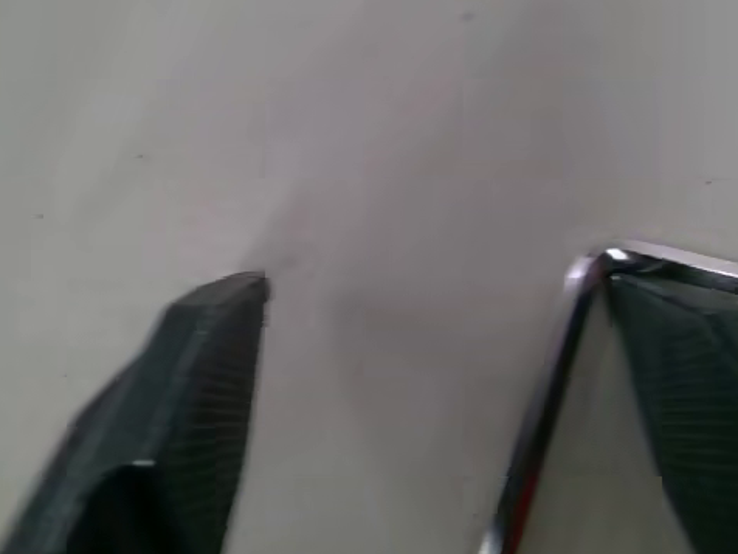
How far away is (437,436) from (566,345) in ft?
0.083

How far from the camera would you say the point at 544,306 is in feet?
0.329

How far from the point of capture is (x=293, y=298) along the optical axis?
0.361 feet

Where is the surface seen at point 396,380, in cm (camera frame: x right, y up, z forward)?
(0.5, -1.7, 10.2)

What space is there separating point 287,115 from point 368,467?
0.067 m

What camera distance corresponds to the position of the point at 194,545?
0.067 meters

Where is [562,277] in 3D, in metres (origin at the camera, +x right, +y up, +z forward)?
(0.032, 0.000, 0.101)

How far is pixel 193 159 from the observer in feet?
0.396

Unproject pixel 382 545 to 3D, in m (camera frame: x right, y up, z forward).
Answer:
(0.002, -0.041, 0.095)

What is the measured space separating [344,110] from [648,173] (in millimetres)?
55

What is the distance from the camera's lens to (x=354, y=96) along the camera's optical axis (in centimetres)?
11.6

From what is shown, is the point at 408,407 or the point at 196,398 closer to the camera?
the point at 196,398

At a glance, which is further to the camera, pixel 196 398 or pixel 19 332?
pixel 19 332

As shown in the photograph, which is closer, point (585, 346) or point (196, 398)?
point (196, 398)

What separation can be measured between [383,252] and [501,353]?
2.7cm

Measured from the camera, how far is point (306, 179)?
4.52 inches

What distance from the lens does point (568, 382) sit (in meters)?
0.099

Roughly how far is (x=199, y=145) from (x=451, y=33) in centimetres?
5.4

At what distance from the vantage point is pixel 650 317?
84 millimetres

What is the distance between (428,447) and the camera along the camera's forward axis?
98 mm

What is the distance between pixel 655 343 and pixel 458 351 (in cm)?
3.0
